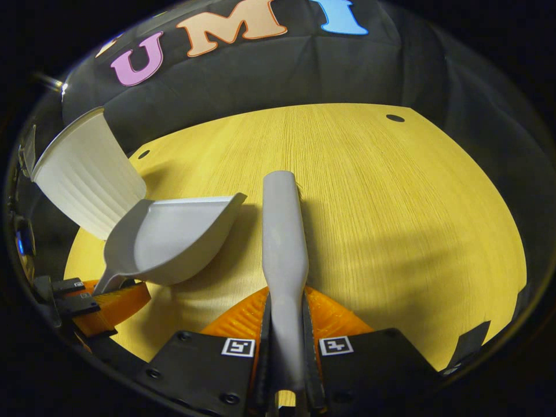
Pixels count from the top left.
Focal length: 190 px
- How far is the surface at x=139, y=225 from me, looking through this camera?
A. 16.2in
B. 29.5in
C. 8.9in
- C.
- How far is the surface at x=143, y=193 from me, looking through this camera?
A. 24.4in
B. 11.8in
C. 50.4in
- B.
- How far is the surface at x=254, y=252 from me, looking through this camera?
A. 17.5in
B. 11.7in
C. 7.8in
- C.
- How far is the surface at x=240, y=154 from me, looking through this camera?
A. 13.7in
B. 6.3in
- A.
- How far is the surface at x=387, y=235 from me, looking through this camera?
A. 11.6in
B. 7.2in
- B.
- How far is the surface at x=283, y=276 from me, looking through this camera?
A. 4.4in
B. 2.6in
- A.
